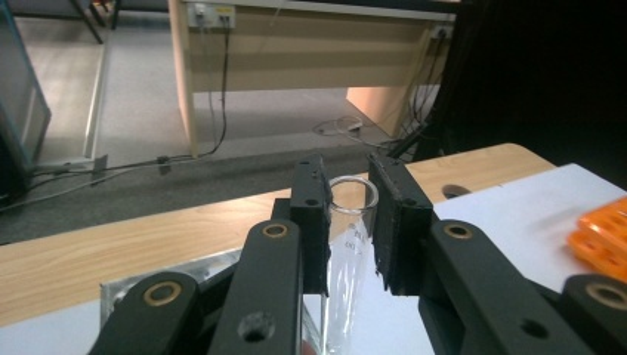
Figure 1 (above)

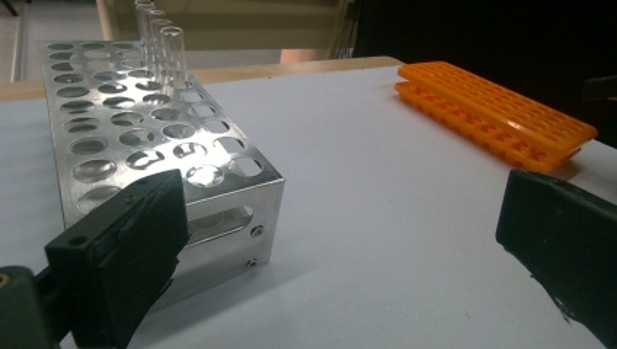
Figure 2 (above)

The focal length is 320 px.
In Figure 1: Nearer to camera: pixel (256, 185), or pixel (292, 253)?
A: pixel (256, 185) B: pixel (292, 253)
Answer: B
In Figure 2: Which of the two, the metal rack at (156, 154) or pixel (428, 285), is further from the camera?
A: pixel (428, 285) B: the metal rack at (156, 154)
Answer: A
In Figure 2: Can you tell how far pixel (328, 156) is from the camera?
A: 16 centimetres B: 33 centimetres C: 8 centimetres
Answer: B
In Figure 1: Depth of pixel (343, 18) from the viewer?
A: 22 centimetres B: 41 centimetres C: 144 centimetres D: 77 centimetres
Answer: C
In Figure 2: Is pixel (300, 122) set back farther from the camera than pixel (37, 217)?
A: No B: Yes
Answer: B
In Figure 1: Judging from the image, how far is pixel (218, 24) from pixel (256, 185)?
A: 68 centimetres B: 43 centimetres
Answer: A
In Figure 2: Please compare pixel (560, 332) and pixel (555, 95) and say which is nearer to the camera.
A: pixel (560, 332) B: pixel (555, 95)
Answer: A
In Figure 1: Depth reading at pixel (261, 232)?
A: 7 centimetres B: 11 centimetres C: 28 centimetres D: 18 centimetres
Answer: A
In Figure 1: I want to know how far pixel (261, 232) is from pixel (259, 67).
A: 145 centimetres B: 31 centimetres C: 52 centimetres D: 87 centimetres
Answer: A
